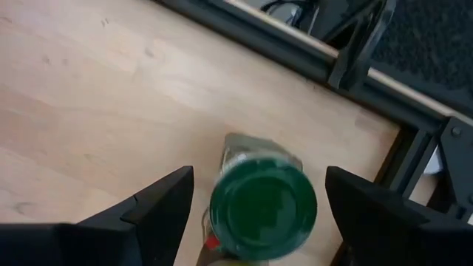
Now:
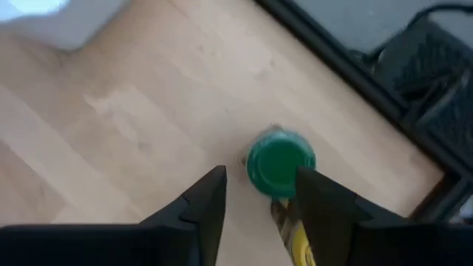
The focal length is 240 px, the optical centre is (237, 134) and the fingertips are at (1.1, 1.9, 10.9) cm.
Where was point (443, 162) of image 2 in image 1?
[394, 117]
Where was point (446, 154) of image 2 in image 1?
[394, 105]
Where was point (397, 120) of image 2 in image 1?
[324, 81]
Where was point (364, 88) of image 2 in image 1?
[275, 53]
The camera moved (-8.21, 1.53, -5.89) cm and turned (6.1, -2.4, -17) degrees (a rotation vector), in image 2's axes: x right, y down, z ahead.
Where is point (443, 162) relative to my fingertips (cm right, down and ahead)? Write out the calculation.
Match in image 1: (394, 117)
Lens distortion: small
Corrected for the turn = (394, 117) rotated by (-6.1, 2.4, 17) degrees = (404, 192)
Shift in x = 404 - 443 = -39 px
Pixels from centre = 404 - 237 = 167 px
Depth = (focal length * move right - pixels from centre * move ahead) / shift = (240 * (-8.21) - 167 * (-5.89)) / (-39) = (-1970.4 - (-983.63)) / (-39) = -986.77 / (-39) = 25.3 cm
Right of the camera: about 22.0 cm
Down from the camera: about 3.0 cm
From the fingertips = (right, down, depth) - fingertips = (22.0, 3.0, 25.3) - (1.1, 1.9, 10.9) = (20.9, 1.1, 14.4) cm
Between the fingers? no
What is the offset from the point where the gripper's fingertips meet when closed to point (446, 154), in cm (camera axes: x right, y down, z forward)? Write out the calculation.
Match in image 1: (394, 105)
Lens distortion: small
Corrected for the turn = (394, 105) rotated by (-6.1, 2.4, 17) degrees = (407, 180)
Shift in x = 407 - 446 = -39 px
Pixels from centre = 407 - 237 = 170 px
Depth = (focal length * move right - pixels from centre * move ahead) / shift = (240 * (-8.21) - 170 * (-5.89)) / (-39) = (-1970.4 - (-1001.3)) / (-39) = -969.1 / (-39) = 24.8 cm
Right of the camera: about 21.9 cm
Down from the camera: about 2.1 cm
From the fingertips = (right, down, depth) - fingertips = (21.9, 2.1, 24.8) - (1.1, 1.9, 10.9) = (20.8, 0.2, 13.9) cm
Between the fingers? no
